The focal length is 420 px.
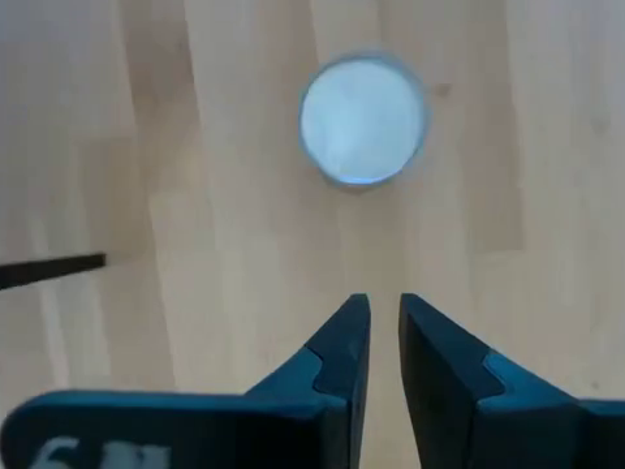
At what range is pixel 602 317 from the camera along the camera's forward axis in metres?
0.307

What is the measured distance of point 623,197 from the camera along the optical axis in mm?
300

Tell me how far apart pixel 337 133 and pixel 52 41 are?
0.806ft

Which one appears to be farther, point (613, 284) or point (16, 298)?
point (16, 298)

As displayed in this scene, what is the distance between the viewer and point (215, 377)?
1.081 ft

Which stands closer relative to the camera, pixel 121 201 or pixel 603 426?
pixel 603 426

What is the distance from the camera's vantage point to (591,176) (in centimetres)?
30.1

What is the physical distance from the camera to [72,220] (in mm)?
329

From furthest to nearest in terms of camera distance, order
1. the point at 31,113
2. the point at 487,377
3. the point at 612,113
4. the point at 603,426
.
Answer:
the point at 31,113 → the point at 612,113 → the point at 487,377 → the point at 603,426

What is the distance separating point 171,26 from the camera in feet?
1.033

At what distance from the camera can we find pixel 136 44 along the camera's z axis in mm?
318

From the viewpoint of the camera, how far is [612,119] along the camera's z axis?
297mm

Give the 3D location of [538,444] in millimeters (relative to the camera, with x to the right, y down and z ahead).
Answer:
(23, 22, 41)

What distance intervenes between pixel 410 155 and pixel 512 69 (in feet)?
0.499

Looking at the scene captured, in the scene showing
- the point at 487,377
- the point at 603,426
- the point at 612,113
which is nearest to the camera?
the point at 603,426

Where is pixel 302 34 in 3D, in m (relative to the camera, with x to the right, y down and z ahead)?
(-0.007, -0.146, 0.309)

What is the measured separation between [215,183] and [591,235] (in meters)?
0.287

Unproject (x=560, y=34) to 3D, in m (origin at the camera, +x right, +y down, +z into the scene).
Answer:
(0.182, -0.147, 0.296)

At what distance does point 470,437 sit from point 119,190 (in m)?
0.320

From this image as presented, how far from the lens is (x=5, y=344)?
33.8cm

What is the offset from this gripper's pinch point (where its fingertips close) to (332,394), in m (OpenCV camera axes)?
(-0.015, 0.002, -0.050)

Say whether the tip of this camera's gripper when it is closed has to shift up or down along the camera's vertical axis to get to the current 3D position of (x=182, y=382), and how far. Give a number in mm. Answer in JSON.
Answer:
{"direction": "down", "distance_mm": 94}

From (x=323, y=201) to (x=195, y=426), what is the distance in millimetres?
283

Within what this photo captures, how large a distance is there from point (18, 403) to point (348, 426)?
15.18 inches

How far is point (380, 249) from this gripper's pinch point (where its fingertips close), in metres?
0.209

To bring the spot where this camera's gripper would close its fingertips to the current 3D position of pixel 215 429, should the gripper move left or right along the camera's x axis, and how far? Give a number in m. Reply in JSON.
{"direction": "left", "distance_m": 0.026}
